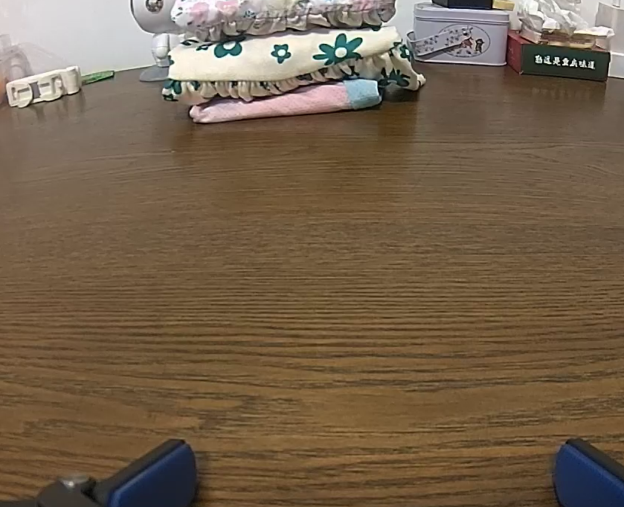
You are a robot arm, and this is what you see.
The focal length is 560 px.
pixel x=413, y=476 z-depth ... 167 millimeters
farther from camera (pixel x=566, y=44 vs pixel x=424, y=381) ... pixel x=566, y=44
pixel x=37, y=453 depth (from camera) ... 181 millimeters
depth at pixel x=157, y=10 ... 551 millimeters
